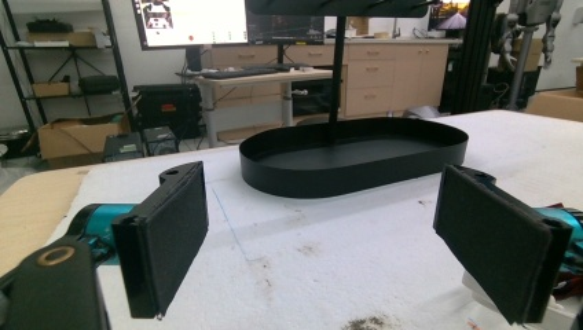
Let me know the depth of the spot at pixel (470, 264). Answer in centimeters.
Answer: 8
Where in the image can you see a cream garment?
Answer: cream garment not visible
So how far away from us is the black oval tray located at (354, 156) in this picture? Answer in centimeters.
Answer: 40
Say the depth of the spot at pixel (253, 61). Answer in centimeters.
Answer: 256
